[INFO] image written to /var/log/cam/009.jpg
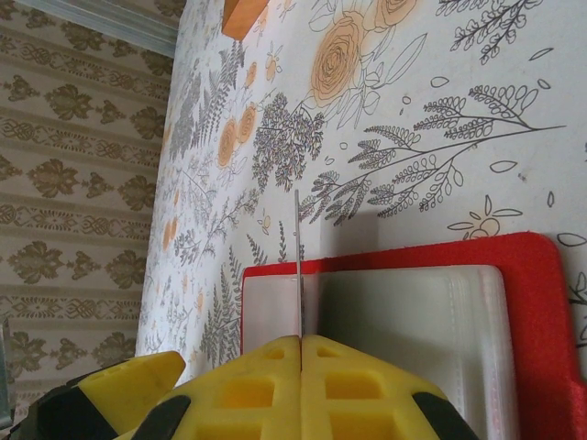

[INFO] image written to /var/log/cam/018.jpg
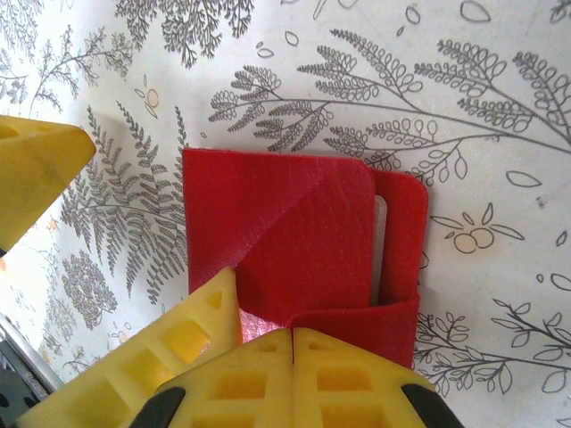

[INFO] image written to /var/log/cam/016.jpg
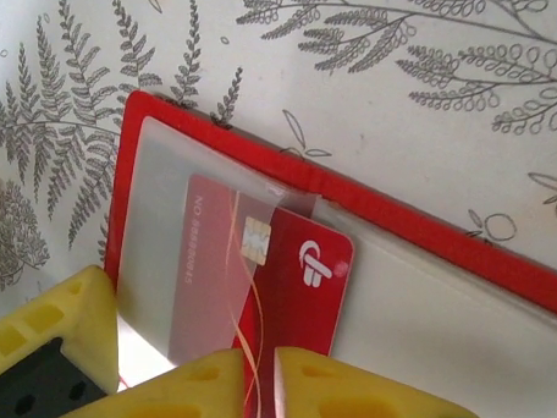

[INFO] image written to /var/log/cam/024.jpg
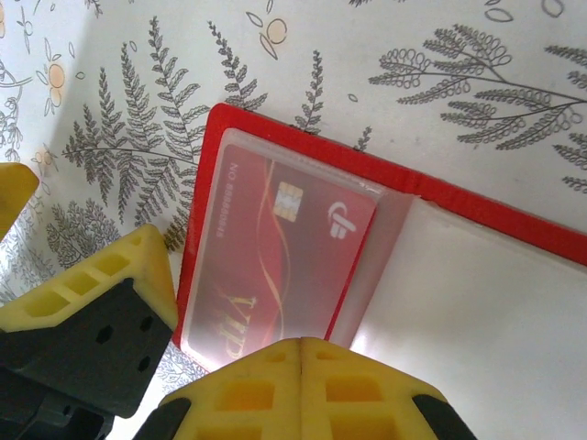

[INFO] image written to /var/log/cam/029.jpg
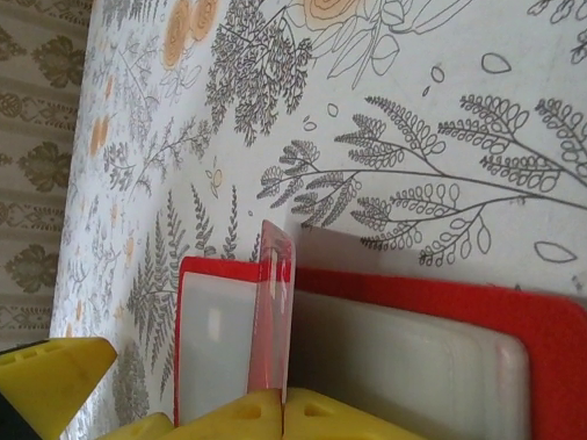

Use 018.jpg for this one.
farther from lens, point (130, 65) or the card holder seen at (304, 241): point (130, 65)
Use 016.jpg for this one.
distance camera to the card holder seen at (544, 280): 9.3 cm
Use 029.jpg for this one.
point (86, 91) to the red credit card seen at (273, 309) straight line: 49.3 cm
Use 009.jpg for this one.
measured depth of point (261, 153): 22.5 cm
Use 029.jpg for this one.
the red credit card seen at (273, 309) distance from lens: 10.9 cm
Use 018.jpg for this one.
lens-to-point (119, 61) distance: 15.3 cm
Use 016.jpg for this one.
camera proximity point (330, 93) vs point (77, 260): point (330, 93)
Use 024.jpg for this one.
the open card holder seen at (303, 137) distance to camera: 10.8 cm
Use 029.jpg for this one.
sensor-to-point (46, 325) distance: 62.4 cm
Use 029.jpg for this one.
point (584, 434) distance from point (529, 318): 1.7 cm
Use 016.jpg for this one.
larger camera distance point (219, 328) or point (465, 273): point (219, 328)
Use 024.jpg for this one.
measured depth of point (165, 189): 14.9 cm
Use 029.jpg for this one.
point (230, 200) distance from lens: 17.2 cm
